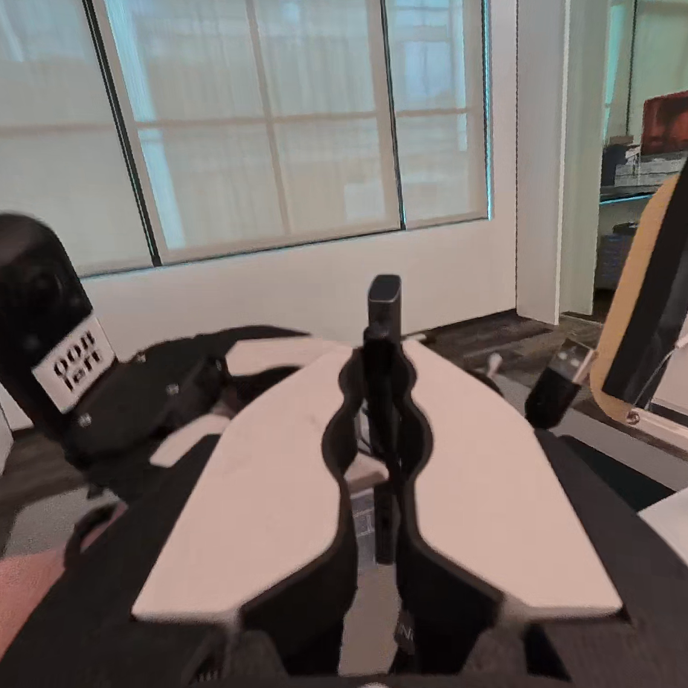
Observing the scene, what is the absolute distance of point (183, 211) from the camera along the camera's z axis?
9.241ft

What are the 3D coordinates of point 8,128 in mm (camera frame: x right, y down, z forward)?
(-1526, -977, 2463)

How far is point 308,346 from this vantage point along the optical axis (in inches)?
8.53

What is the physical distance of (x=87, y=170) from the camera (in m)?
2.61

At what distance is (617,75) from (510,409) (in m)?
4.63

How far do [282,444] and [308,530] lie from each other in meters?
0.02

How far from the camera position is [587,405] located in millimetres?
2191

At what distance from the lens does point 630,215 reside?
357.6cm

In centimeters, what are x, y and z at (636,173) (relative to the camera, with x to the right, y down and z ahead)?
(197.5, -112.9, 319.0)

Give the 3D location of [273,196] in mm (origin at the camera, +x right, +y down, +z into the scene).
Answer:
(-392, -853, 2979)

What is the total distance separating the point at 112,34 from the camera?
2536mm

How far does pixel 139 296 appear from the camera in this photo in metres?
2.75

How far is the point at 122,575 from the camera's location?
0.07 meters

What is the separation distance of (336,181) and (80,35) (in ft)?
4.59

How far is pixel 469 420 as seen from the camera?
3.77 inches
